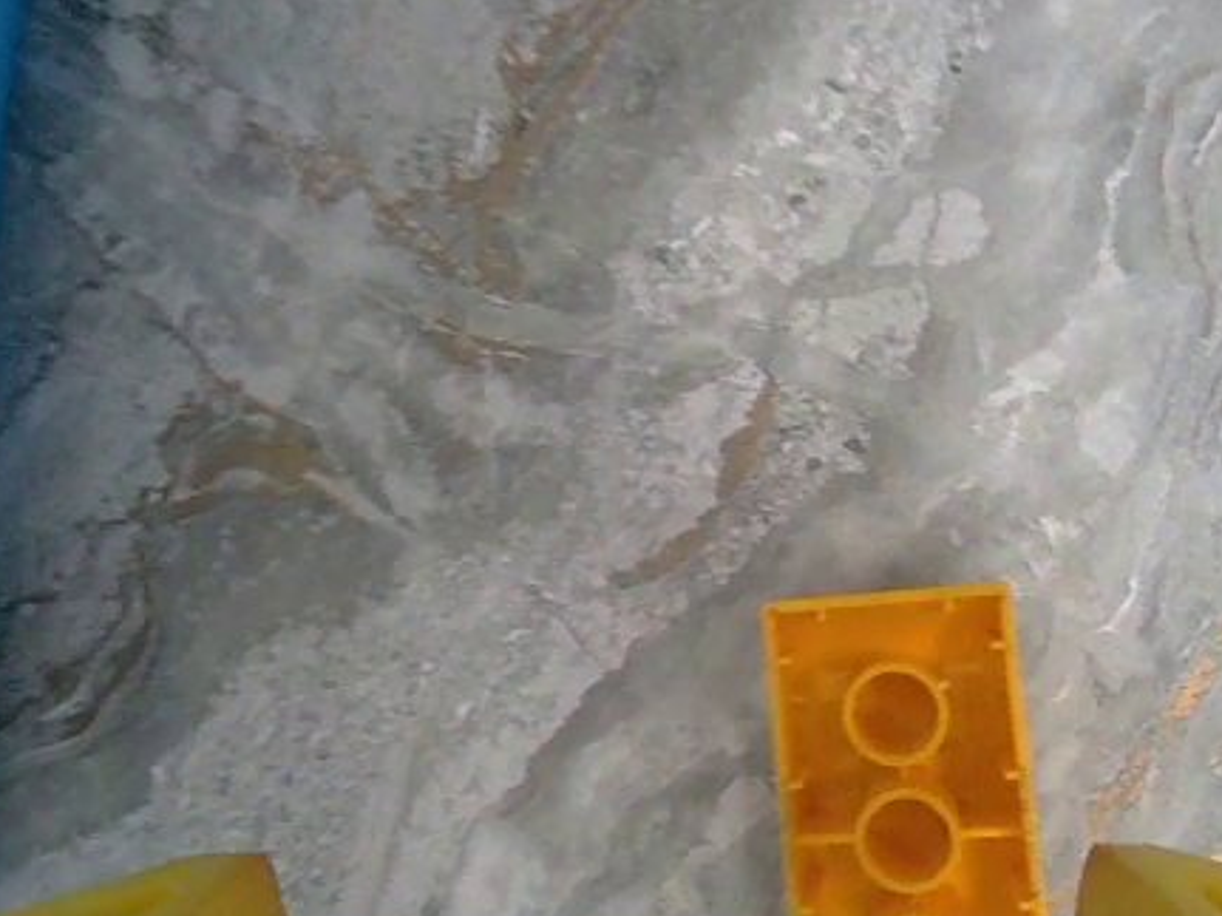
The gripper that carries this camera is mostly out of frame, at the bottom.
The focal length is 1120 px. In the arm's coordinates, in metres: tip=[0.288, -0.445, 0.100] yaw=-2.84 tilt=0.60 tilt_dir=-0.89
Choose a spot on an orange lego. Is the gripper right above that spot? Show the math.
Orange lego: pixel (914, 849)
Where the gripper would land: (779, 801)
Offset right in the image ≈ 0.018 m
Offset up in the image ≈ -0.006 m
Image right, in the arm's axes = (cos(yaw), sin(yaw)) = (cos(-2.84), sin(-2.84)) = (-0.955, -0.297)
Image up, in the arm's axes = (-sin(yaw), cos(yaw)) = (0.297, -0.955)
Move = offset right × image right + offset up × image up = 0.018 × (-0.955, -0.297) + (-0.006) × (0.297, -0.955) = (-0.019, 0.000) m
Goal = tip + move = (0.288, -0.445) + (-0.019, 0.000) = (0.269, -0.445) m
Length of the move = √((-0.019)² + 0.000²) = 0.019 m
Lined up (within 0.02 m)? 0.019 < 0.02, so yes
